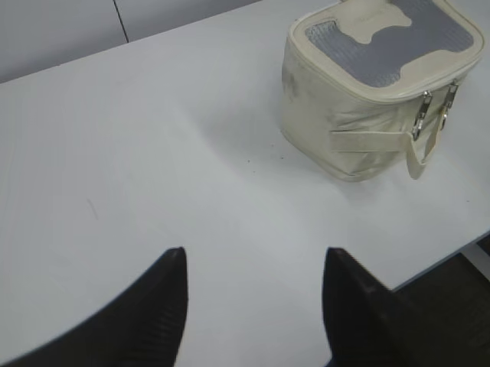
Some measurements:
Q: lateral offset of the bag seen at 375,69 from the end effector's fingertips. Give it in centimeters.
Right 11.5 cm.
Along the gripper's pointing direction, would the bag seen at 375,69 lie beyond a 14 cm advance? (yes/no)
Yes.
